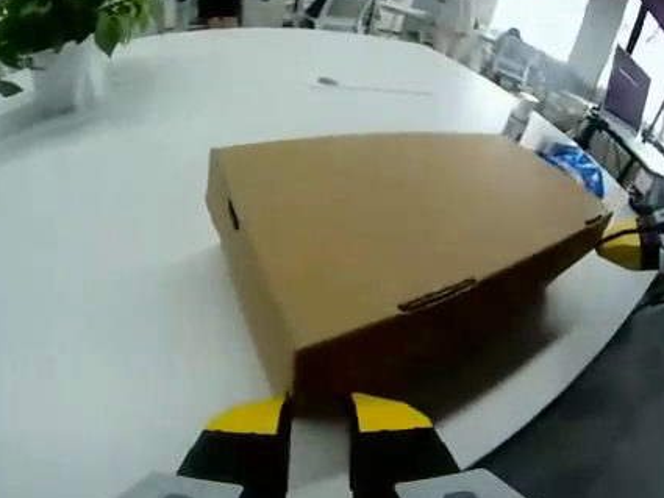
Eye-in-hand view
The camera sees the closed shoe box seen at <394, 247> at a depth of 5.6 in.
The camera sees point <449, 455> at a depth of 2.7 in.
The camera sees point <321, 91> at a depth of 20.9 in.
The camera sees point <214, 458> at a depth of 2.7 in.
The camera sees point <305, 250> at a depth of 5.3 in.
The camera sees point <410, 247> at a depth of 5.6 in.
